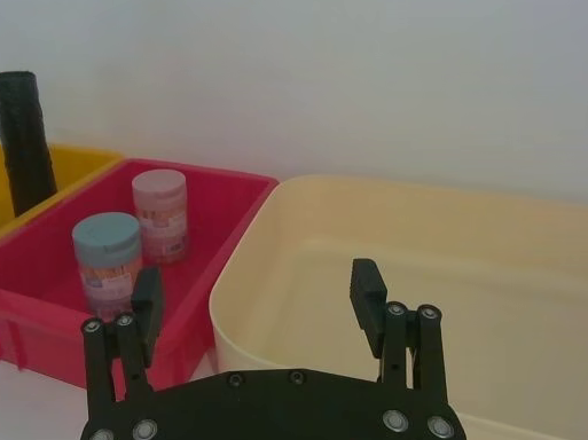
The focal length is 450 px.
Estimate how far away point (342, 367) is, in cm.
31.6
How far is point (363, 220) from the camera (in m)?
0.429
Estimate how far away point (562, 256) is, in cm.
38.5
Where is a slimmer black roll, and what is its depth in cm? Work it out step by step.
Pixel: (21, 141)
Endpoints: (2, 145), (44, 136)
Span in the image = √((44 - 2)² + (145 - 136)²) = 43 px
Physical span ≈ 4.0 cm
Depth = focal length × physical span / span in the image = 450 × 4.0 / 43 = 41.9 cm
